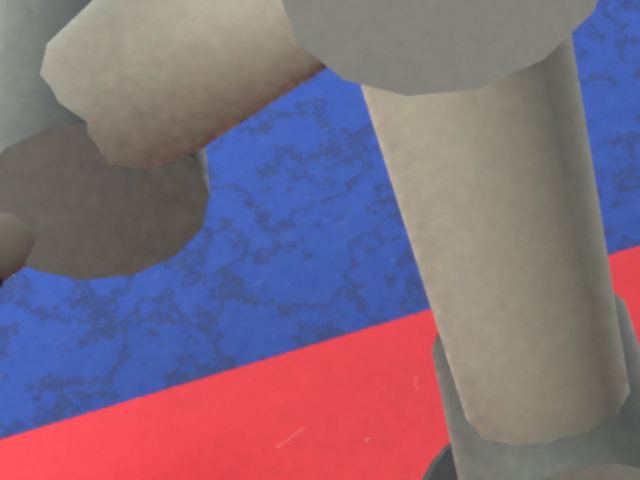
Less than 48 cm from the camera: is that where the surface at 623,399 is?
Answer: no
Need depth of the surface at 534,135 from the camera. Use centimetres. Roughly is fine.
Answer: 50 cm
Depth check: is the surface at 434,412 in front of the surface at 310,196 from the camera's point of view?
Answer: yes
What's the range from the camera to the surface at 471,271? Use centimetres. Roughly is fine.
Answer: 55 cm
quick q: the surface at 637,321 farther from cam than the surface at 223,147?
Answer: no
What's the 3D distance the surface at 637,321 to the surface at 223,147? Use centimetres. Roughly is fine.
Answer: 137 cm
